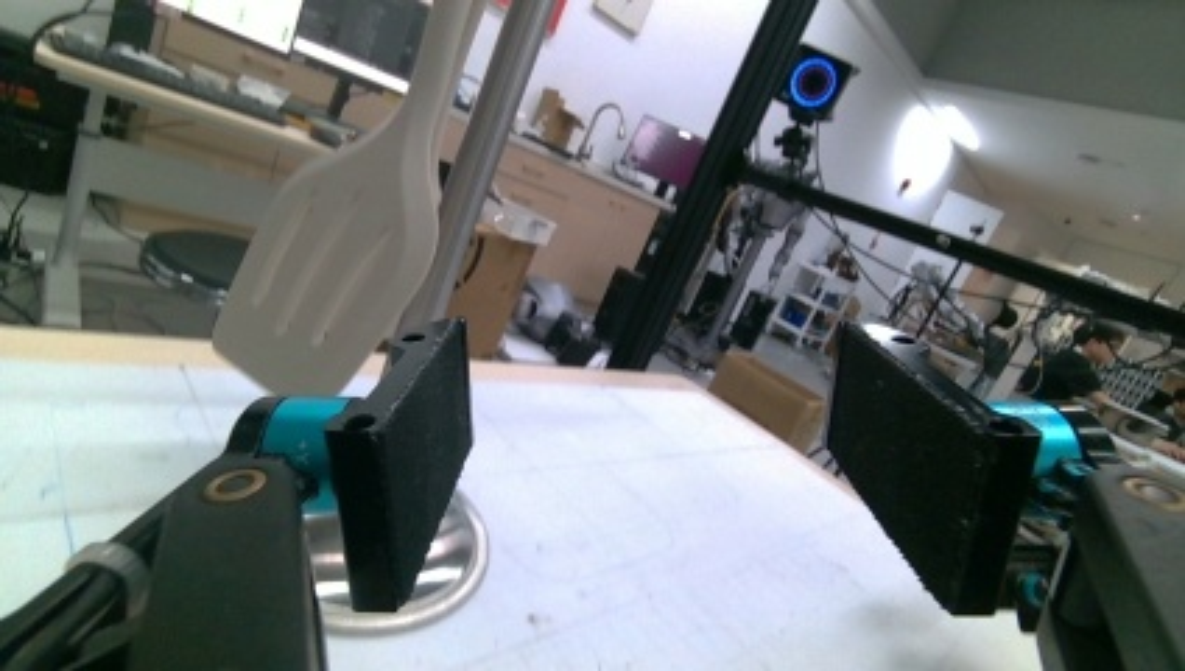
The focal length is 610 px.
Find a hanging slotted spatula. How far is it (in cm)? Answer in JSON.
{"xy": [336, 267], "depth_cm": 21.2}
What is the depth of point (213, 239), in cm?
119.2
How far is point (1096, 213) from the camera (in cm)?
508.7
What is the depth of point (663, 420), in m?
0.648
